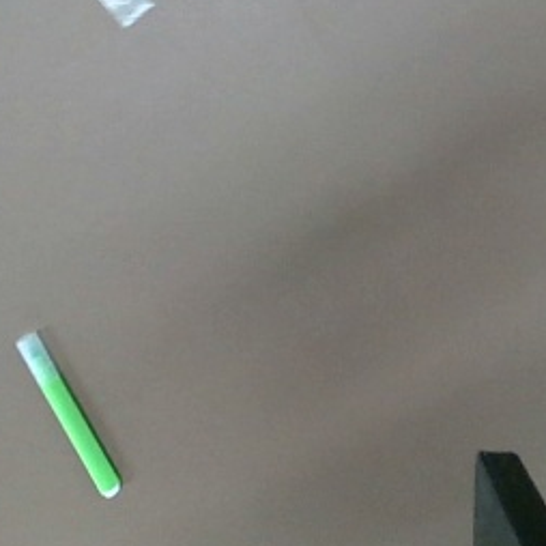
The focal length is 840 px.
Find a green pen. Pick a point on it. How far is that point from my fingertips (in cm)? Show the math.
Where the fingertips would meet: at (231, 470), depth ≈ 16.4 cm
Green pen: at (31, 345), depth ≈ 57.9 cm
Forward = object depth − fingertip depth = 57.9 − 16.4 = 41.5 cm
Right of the fingertips ≈ -16.6 cm
Down from the fingertips ≈ 7.0 cm
Total distance = √(forward² + right² + down²) = √(41.5² + (-16.6)² + 7.0²) = 45.2 cm
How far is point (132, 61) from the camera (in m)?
0.54
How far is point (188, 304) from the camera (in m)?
0.57
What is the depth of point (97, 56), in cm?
54.2
